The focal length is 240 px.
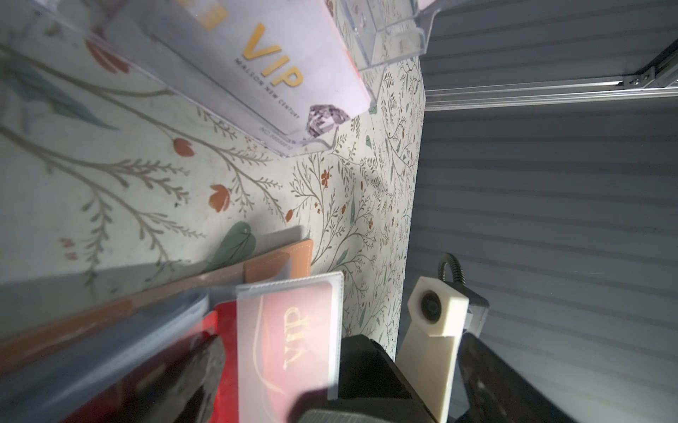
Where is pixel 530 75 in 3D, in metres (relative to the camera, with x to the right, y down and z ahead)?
(0.441, -0.295, 0.549)

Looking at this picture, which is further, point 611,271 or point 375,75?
point 611,271

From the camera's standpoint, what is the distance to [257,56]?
8.3 cm

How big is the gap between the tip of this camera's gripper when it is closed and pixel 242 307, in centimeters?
4.3

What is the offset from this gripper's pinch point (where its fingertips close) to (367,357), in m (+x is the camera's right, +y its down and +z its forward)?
(0.024, 0.057, 0.095)

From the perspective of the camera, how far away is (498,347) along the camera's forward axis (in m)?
0.571

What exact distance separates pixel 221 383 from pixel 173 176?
0.084 metres

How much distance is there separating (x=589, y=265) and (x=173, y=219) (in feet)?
2.466

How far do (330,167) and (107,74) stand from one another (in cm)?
14.3

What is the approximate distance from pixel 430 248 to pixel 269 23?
2.152 feet

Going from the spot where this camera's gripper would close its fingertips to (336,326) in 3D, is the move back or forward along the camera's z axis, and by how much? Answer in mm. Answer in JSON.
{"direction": "forward", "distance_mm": 41}

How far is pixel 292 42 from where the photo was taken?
3.19 inches

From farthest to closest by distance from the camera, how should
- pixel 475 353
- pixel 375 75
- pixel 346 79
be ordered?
pixel 375 75 > pixel 346 79 > pixel 475 353

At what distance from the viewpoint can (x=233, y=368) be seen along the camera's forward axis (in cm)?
10.5

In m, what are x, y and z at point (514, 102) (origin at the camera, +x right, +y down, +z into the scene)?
(0.442, -0.259, 0.598)

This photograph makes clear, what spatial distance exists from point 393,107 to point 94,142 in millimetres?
346

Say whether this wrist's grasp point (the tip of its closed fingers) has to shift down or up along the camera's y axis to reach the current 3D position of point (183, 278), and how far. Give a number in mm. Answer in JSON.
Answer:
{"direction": "up", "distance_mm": 26}

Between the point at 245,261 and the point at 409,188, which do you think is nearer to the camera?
the point at 245,261

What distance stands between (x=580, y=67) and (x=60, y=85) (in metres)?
0.773

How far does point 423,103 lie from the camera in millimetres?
608

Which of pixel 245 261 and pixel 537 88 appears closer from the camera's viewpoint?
pixel 245 261

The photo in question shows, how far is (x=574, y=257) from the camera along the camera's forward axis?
1.736 ft

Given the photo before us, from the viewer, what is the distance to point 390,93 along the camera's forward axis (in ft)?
1.086

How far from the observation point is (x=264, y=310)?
109 millimetres

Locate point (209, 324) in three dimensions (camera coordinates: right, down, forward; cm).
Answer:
(-5.0, 4.1, 9.2)

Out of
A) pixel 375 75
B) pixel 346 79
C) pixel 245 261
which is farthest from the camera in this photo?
pixel 375 75

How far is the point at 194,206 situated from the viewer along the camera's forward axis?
0.097 meters
